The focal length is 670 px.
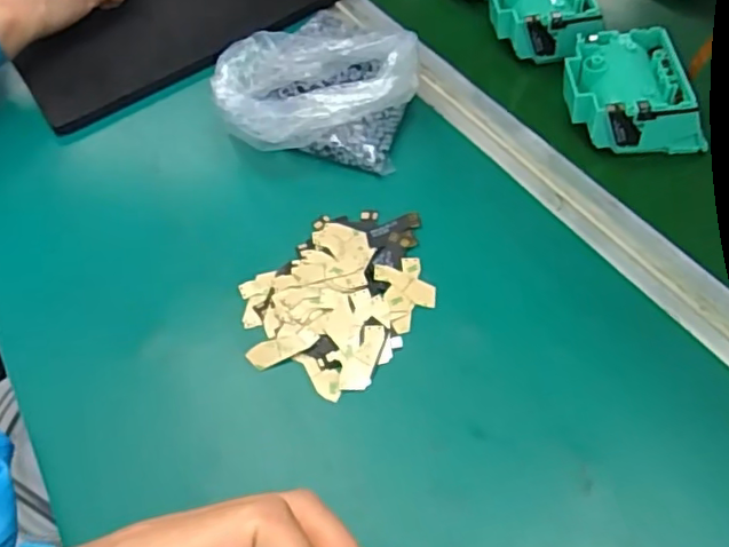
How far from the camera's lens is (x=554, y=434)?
0.303 m

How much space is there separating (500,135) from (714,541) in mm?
257

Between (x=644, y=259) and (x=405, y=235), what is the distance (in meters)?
0.131

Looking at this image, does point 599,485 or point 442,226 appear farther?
point 442,226

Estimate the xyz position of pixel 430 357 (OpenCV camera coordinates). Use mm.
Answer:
(33, 42, 334)

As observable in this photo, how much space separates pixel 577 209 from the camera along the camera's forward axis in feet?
1.260

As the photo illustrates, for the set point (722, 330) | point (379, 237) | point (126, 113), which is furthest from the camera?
point (126, 113)

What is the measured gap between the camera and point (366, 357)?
33.6cm

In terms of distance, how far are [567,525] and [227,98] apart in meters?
0.302

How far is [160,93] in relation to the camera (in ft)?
1.577

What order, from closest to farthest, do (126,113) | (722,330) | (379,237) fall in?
(722,330) → (379,237) → (126,113)

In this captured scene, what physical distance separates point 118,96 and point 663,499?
0.425 meters

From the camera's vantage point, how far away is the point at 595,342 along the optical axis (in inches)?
13.01

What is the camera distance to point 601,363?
1.061 ft

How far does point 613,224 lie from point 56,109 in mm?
384

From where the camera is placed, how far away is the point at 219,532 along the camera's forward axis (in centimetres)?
20.5

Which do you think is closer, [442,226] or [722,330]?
[722,330]

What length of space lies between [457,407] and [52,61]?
1.351 feet

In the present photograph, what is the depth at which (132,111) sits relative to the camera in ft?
1.568

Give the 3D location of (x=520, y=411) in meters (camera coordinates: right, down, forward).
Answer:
(0.073, 0.064, 0.311)

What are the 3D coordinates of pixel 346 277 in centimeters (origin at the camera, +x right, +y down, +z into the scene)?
(-1.0, 0.2, 35.8)

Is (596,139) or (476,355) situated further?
(596,139)

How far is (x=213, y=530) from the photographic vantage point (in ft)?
0.676
